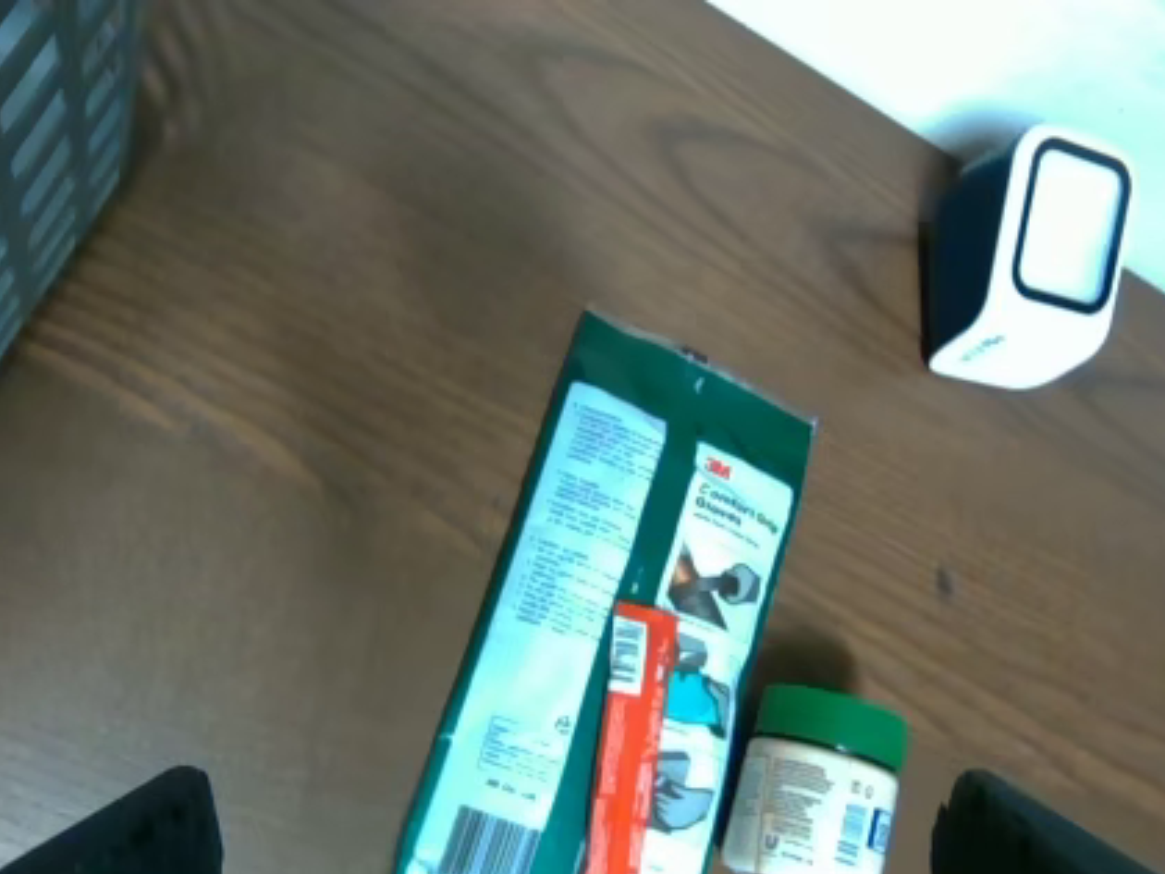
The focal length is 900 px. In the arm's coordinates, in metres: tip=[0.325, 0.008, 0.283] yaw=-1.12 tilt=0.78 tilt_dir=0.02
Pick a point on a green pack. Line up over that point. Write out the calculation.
Green pack: at (664, 473)
Where the gripper would land: (282, 741)
Gap right in the picture ≈ 0.164 m
Gap up in the picture ≈ 0.125 m
Picture right, in the arm's axes = (cos(yaw), sin(yaw)) = (cos(-1.12), sin(-1.12)) = (0.436, -0.900)
Picture up, in the arm's axes = (-sin(yaw), cos(yaw)) = (0.900, 0.436)
Move = gap right × picture right + gap up × picture up = 0.164 × (0.436, -0.900) + 0.125 × (0.900, 0.436) = (0.184, -0.093) m
Goal = tip + move = (0.325, 0.008) + (0.184, -0.093) = (0.509, -0.085) m
Distance to move = √(0.184² + (-0.093)²) = 0.206 m
Lined up before the move (within 0.02 m)? 0.206 ≥ 0.02, so no
